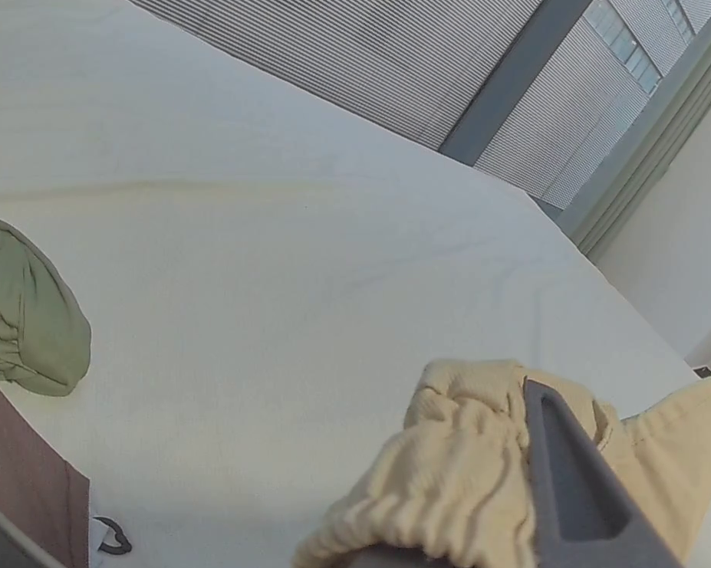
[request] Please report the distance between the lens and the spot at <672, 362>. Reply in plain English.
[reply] Around 85.1 cm.
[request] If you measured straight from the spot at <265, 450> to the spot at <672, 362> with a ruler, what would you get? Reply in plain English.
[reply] Straight line: 103.1 cm.
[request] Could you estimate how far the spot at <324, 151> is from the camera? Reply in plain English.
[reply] The depth is 80.8 cm.
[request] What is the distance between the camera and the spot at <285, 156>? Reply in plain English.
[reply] It's roughly 70.4 cm from the lens.
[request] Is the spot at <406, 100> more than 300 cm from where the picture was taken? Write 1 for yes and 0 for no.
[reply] 0
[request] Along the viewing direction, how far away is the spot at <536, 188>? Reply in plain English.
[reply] Around 163.2 cm.
